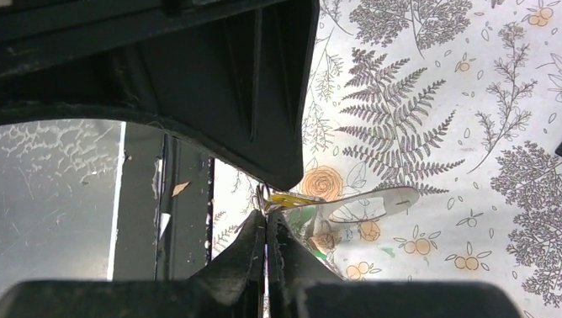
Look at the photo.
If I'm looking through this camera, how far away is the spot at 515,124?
roughly 29.3 cm

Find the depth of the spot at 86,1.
roughly 7.0 cm

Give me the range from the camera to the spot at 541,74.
roughly 29.5 cm

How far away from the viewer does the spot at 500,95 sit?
roughly 30.2 cm

